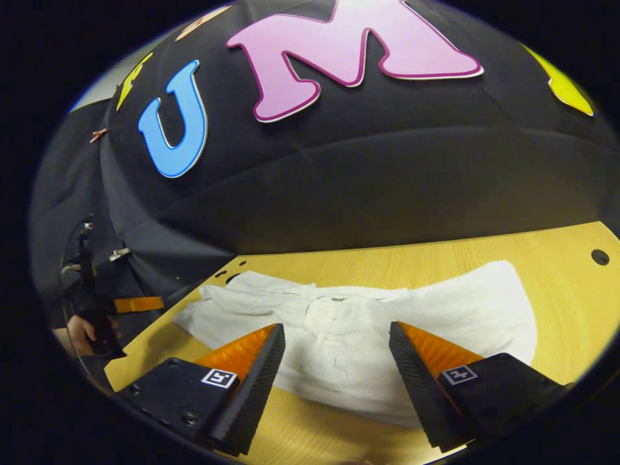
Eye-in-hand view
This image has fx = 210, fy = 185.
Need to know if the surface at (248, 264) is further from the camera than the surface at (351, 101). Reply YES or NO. YES
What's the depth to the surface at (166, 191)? 54.6 centimetres from the camera.
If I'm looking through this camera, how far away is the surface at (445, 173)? The depth is 25.5 centimetres.
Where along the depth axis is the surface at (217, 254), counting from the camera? About 71.8 centimetres from the camera.
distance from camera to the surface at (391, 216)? It's 35.3 centimetres away.
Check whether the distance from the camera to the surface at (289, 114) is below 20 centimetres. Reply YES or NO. NO
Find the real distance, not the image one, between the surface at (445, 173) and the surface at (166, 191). ~74.2 centimetres
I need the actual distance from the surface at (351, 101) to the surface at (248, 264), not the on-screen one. approx 56.5 centimetres
